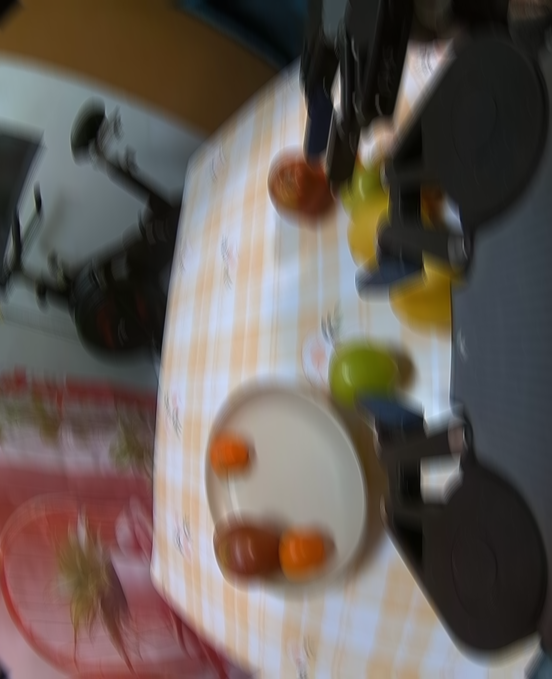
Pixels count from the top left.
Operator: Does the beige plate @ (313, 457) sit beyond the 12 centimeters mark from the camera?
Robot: Yes
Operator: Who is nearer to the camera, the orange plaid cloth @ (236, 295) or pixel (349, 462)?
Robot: pixel (349, 462)
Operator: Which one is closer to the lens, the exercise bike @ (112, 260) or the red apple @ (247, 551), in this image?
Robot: red apple
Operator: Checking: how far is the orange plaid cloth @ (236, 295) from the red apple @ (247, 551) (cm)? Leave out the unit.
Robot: 28.6
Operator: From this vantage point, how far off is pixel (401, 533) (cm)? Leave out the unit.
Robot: 7.7
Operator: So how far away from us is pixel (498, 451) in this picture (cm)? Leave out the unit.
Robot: 4.5
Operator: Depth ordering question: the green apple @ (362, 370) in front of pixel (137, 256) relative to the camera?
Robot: Yes
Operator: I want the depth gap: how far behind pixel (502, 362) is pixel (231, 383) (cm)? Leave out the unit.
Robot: 31.9
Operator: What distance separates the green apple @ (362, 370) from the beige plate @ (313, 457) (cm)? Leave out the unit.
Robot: 10.1
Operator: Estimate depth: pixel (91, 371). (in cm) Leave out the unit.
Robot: 140.4
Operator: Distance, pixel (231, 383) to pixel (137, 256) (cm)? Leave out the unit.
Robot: 109.6
